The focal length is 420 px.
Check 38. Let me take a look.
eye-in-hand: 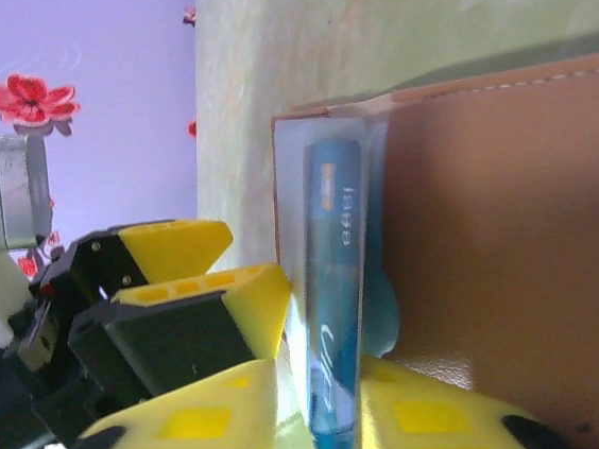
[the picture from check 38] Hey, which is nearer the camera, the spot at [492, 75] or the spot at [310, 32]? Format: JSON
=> {"estimate": "spot at [492, 75]"}
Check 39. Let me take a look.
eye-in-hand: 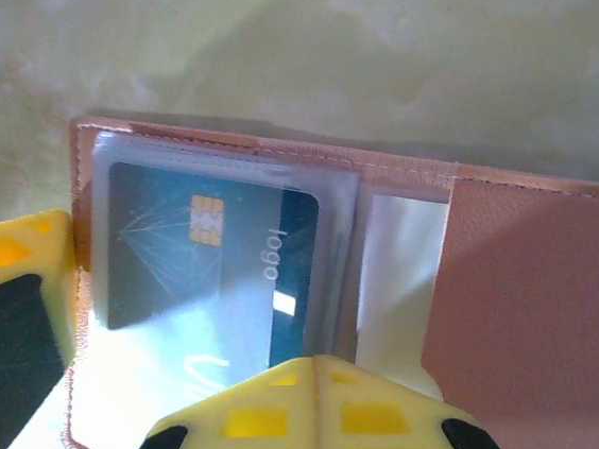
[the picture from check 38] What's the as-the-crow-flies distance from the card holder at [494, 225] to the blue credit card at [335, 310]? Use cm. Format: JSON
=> {"estimate_cm": 3.6}
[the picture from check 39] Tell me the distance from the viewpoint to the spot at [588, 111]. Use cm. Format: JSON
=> {"estimate_cm": 7.5}
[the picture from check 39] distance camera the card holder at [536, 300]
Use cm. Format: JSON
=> {"estimate_cm": 8.0}
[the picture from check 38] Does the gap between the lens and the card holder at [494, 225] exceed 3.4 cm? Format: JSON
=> {"estimate": true}
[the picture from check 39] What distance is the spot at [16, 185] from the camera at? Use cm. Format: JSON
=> {"estimate_cm": 12.9}
